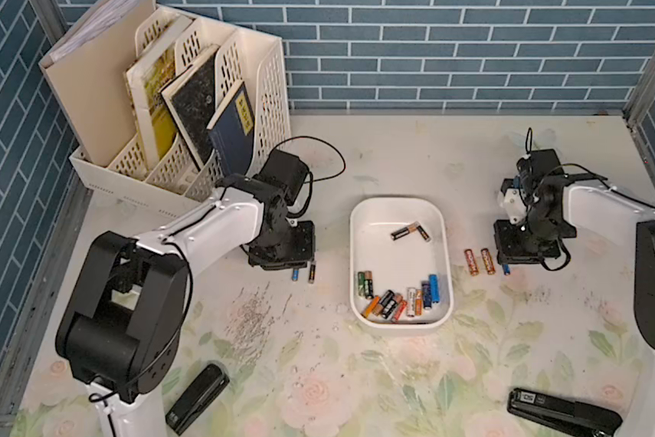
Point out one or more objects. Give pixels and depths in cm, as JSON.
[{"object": "black copper battery", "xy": [400, 232], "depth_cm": 102.8}, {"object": "dark blue book", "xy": [234, 129], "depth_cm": 105.5}, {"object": "black stapler", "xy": [594, 422], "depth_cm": 80.0}, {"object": "beige paper folder", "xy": [86, 65], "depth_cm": 90.6}, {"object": "white perforated file organizer", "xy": [207, 94], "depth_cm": 101.8}, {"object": "black cover book", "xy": [190, 99], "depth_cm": 99.3}]
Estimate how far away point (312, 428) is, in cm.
82.6
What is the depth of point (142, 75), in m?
0.918
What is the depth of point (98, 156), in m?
1.029
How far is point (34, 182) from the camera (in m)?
1.029
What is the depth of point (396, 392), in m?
0.861
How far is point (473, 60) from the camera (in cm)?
116.7
